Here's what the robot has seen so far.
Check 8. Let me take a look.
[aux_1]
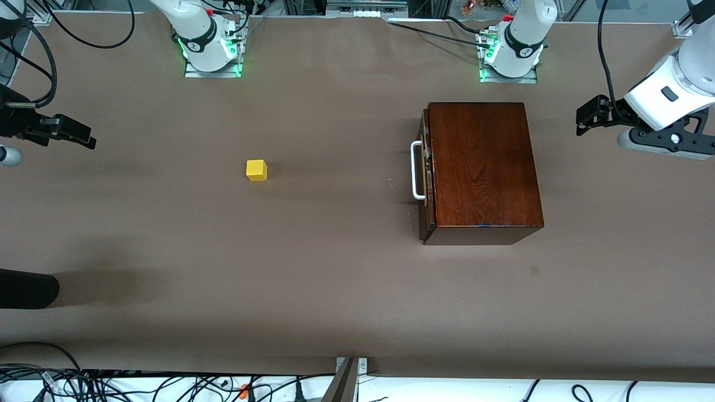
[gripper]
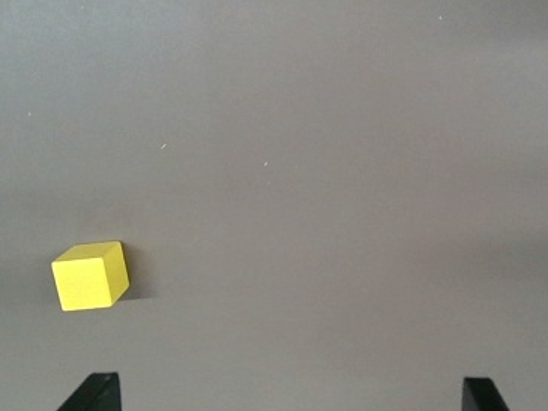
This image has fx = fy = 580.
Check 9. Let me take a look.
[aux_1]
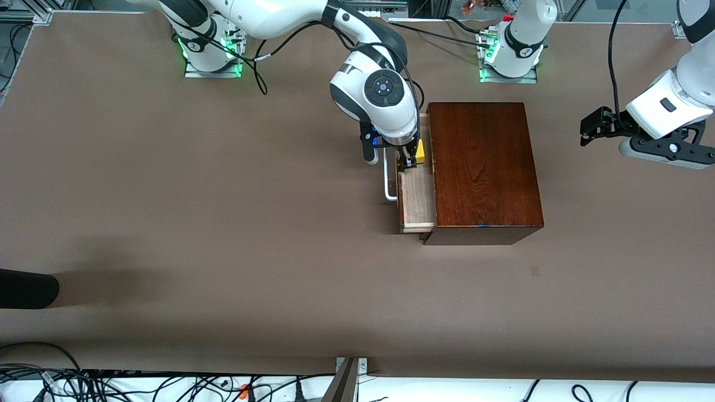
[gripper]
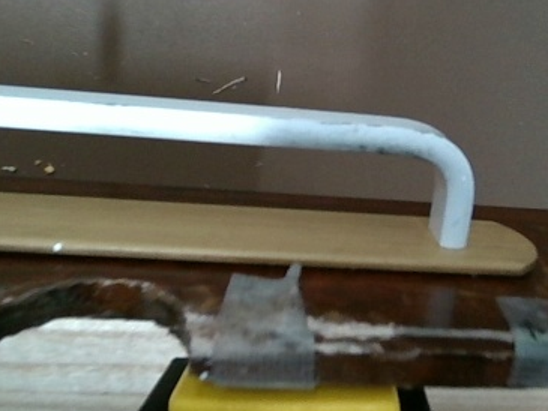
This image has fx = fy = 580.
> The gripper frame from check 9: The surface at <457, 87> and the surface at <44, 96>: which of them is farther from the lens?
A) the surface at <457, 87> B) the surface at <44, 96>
A
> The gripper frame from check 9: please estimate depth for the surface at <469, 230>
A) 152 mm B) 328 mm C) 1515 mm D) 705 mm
A
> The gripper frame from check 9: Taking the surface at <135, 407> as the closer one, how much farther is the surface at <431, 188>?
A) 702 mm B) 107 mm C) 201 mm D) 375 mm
B
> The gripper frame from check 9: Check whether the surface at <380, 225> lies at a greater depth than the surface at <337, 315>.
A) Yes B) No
A
